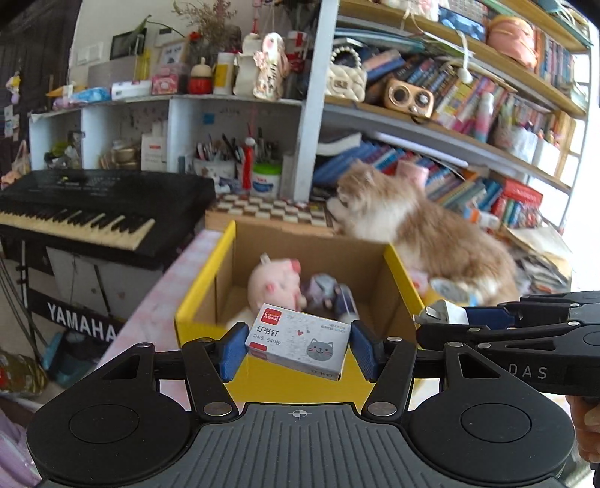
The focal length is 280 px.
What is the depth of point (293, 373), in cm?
23.0
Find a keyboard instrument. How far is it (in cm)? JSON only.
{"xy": [130, 217], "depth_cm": 55.4}
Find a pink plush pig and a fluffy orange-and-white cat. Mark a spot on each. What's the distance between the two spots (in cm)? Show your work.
Pink plush pig: pixel (273, 283), depth ~ 32.6 cm
Fluffy orange-and-white cat: pixel (378, 207), depth ~ 59.5 cm
Gap across the image ~ 24.6 cm
Depth gap = 59.5 - 32.6 = 26.9 cm
Straight-line distance = sqrt(gap across the image**2 + depth gap**2) = sqrt(24.6**2 + 26.9**2) = 36.5 cm
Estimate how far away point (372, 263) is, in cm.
40.6
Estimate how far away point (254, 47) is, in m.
0.490
